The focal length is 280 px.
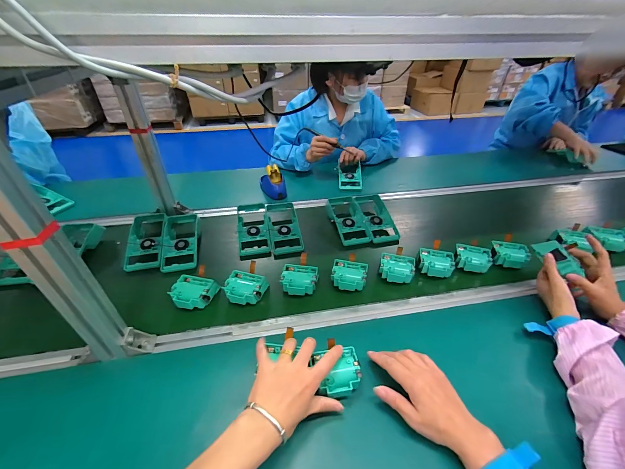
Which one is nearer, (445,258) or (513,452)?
(513,452)

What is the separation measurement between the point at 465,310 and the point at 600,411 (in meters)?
0.223

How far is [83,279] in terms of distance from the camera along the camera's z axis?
394 mm

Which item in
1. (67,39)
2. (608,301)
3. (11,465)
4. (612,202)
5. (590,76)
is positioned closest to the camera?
(67,39)

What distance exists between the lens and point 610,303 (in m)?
0.531

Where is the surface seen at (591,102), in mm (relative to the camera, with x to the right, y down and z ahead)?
(1294, -613, 1302)

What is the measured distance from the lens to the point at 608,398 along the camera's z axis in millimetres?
382

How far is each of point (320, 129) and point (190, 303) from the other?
86.6 cm

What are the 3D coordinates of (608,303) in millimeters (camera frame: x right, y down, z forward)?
(563, 131, 534)

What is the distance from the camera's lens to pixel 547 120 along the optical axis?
44.20 inches

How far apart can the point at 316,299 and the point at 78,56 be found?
0.513m

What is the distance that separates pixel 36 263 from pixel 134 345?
215 millimetres

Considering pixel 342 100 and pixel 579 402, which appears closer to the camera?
pixel 579 402

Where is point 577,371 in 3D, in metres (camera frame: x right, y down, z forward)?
(0.409, 0.212, 0.434)

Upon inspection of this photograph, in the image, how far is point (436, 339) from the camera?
531mm

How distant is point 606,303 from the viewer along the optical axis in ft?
1.756

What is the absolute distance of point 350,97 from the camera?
3.515ft

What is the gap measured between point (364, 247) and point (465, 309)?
0.270 meters

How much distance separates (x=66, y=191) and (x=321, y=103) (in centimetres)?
108.7

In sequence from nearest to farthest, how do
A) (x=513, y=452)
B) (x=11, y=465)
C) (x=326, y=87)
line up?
1. (x=513, y=452)
2. (x=11, y=465)
3. (x=326, y=87)

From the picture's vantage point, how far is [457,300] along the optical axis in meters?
0.581

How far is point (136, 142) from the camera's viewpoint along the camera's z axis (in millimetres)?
693

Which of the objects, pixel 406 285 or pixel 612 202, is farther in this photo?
pixel 612 202
